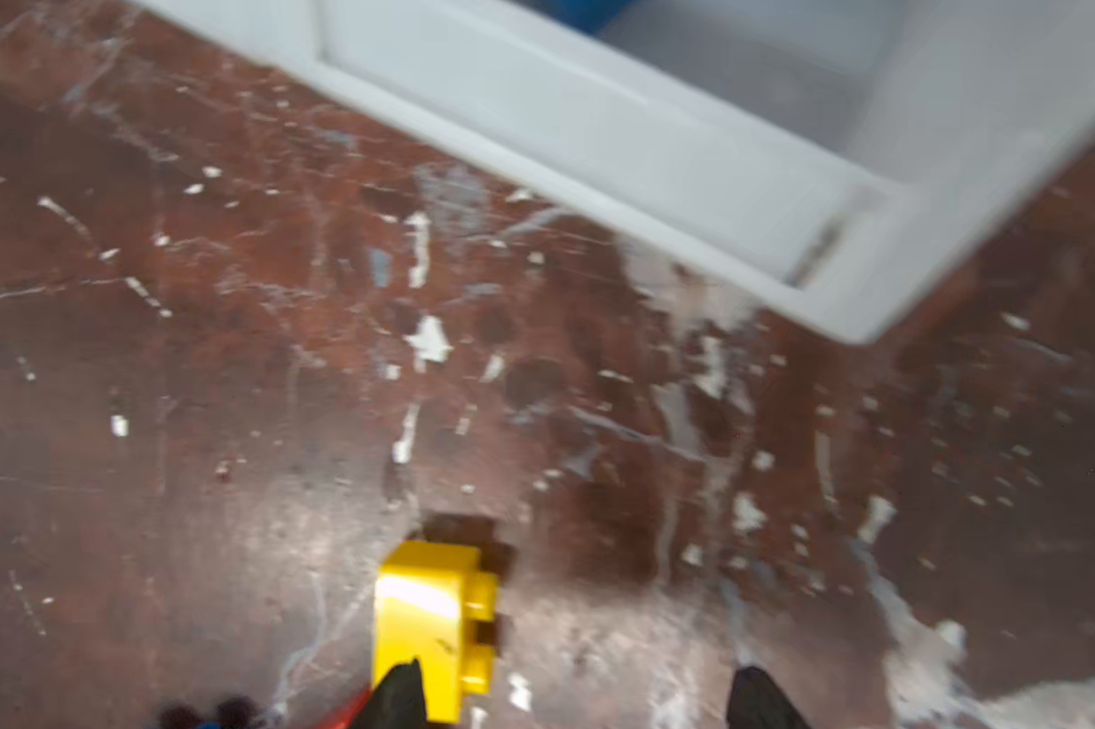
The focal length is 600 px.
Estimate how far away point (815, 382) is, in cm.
13.4
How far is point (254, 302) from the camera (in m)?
0.145
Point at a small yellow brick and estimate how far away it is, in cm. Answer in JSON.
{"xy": [429, 615], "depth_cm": 12.9}
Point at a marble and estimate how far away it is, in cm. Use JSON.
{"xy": [107, 367], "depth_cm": 15.0}
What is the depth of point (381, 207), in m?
0.141
